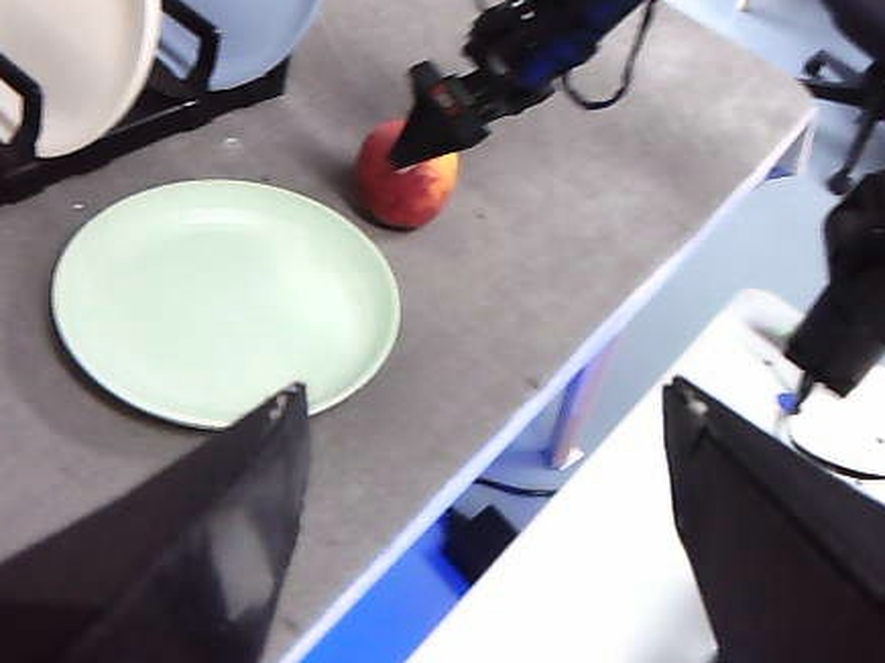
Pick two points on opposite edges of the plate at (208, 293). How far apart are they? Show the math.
Real span ≈ 20.0 cm
Opposite edges: (53, 304), (397, 304)
Apparent span = 397 - 53 = 344 px
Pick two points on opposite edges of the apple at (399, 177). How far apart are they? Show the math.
Real span ≈ 7.1 cm
Opposite edges: (359, 152), (444, 205)
Apparent span = sqrt((444 - 359)^2 + (205 - 152)^2) = 100 px
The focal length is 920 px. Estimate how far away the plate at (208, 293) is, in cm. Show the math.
Distance = focal length * real span / apparent span = 920 * 20.0 / 344 = 53.5 cm
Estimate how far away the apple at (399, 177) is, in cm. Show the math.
Distance = focal length * real span / apparent span = 920 * 7.1 / 100 = 65.3 cm
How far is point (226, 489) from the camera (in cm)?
9.8
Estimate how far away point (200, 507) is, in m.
0.093
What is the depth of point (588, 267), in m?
0.708
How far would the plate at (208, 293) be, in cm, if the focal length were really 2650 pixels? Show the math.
Distance = focal length * real span / apparent span = 2650 * 20.0 / 344 = 154.1 cm
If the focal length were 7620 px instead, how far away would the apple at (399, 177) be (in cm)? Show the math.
Distance = focal length * real span / apparent span = 7620 * 7.1 / 100 = 541.0 cm
